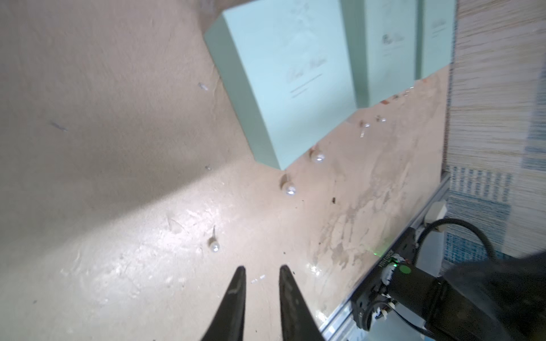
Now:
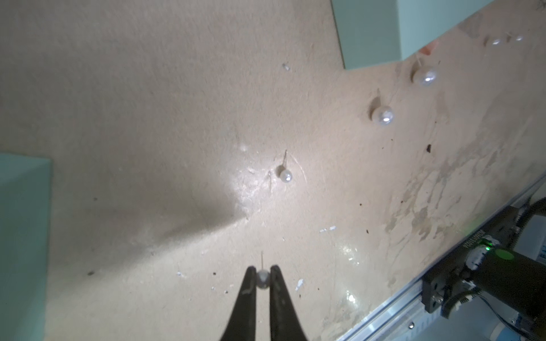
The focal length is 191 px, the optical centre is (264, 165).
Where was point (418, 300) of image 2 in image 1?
[350, 319]
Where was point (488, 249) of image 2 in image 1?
[395, 266]
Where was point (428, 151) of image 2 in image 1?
[334, 202]
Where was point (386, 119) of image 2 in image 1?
[290, 192]
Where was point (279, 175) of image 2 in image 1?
[209, 246]
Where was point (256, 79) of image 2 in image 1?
[183, 181]
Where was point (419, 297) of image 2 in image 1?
[351, 315]
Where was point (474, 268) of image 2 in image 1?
[387, 283]
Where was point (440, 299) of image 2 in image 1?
[366, 314]
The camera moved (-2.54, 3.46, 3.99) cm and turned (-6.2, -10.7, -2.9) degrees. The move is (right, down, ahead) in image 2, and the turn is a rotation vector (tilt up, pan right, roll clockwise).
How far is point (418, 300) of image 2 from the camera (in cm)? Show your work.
In image 1: (350, 319)
Lens distortion: small, but non-square pixels can throw off triangulation
Estimated depth ≈ 25.7 cm
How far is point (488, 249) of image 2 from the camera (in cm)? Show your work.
In image 1: (395, 266)
Lens distortion: small
With the camera's turn undone = (395, 266) rotated by (6.2, 10.7, 2.9) degrees = (440, 262)
Shift in x = 440 - 488 = -48 px
Pixels from centre = 440 - 264 = 176 px
Depth = (focal length * move right - pixels from centre * move ahead) / shift = (191 * (-2.54) - 176 * 3.99) / (-48) = (-485.14 - 702.24) / (-48) = -1187.38 / (-48) = 24.7 cm
